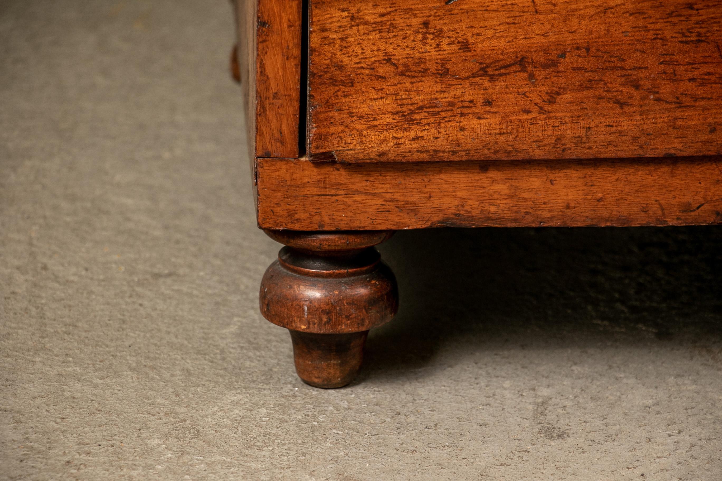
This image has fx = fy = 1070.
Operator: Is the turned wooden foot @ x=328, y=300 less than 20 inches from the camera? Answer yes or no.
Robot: No.
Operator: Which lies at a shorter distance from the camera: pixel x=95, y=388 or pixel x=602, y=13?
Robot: Looking at pixel x=95, y=388 and pixel x=602, y=13, the camera sits closer to pixel x=602, y=13.
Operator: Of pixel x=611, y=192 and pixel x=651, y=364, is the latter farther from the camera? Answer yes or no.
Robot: Yes.
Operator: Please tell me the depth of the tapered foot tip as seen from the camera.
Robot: The estimated depth of the tapered foot tip from the camera is 31.2 inches.
